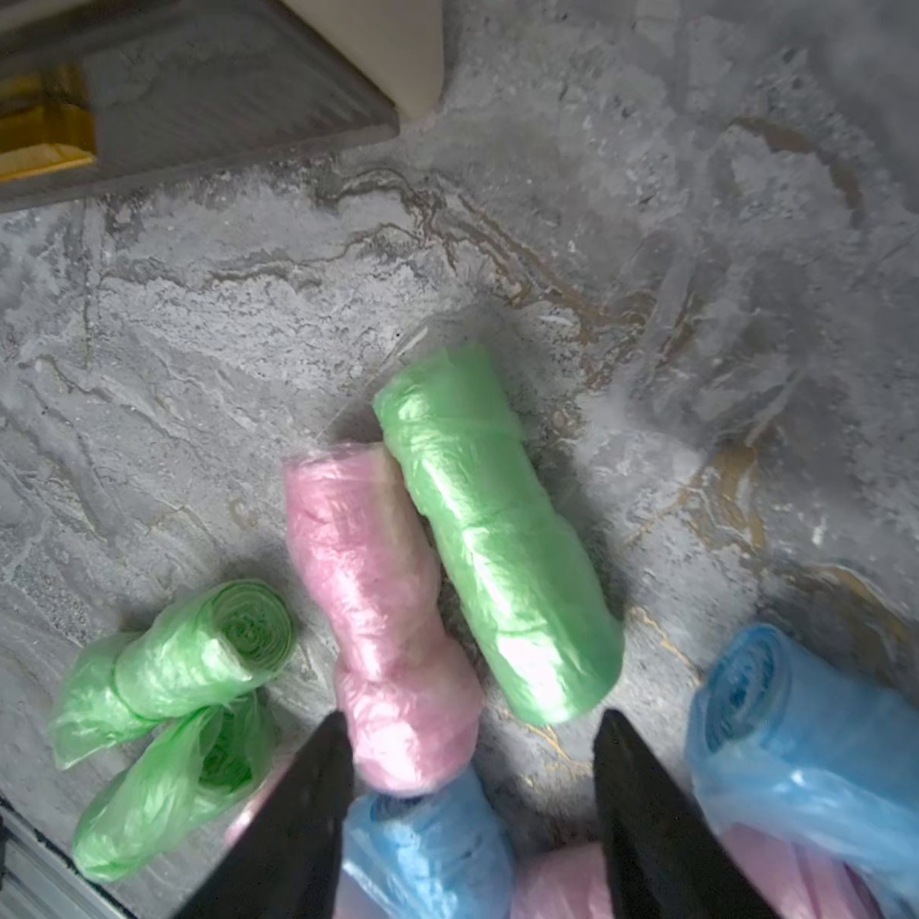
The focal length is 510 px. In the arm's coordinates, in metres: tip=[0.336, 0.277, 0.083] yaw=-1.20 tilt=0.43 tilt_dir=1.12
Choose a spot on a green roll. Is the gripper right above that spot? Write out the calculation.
Green roll: pixel (498, 532)
Going straight down, the gripper lands at: (530, 628)
Error right in the picture ≈ -0.010 m
Error up in the picture ≈ 0.023 m
Picture right, in the arm's axes = (cos(yaw), sin(yaw)) = (cos(-1.20), sin(-1.20)) = (0.362, -0.932)
Picture up, in the arm's axes = (-sin(yaw), cos(yaw)) = (0.932, 0.362)
Move = error right * picture right + error up * picture up = -0.010 * (0.362, -0.932) + 0.023 * (0.932, 0.362) = (0.018, 0.018) m
Goal = tip + move = (0.336, 0.277) + (0.018, 0.018) = (0.354, 0.295) m
Length of the move = sqrt(0.018^2 + 0.018^2) = 0.025 m
Lined up (within 0.02 m)? 0.025 >= 0.02, so no
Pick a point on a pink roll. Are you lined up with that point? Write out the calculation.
Pink roll: pixel (385, 621)
Going straight down, the gripper lands at: (530, 628)
Error right in the picture ≈ -0.046 m
Error up in the picture ≈ -0.007 m
Picture right, in the arm's axes = (cos(yaw), sin(yaw)) = (cos(-1.20), sin(-1.20)) = (0.362, -0.932)
Picture up, in the arm's axes = (-sin(yaw), cos(yaw)) = (0.932, 0.362)
Move = error right * picture right + error up * picture up = -0.046 * (0.362, -0.932) + (-0.007) * (0.932, 0.362) = (-0.023, 0.040) m
Goal = tip + move = (0.336, 0.277) + (-0.023, 0.040) = (0.313, 0.317) m
Length of the move = sqrt((-0.023)^2 + 0.040^2) = 0.046 m
Lined up (within 0.02 m)? 0.046 >= 0.02, so no
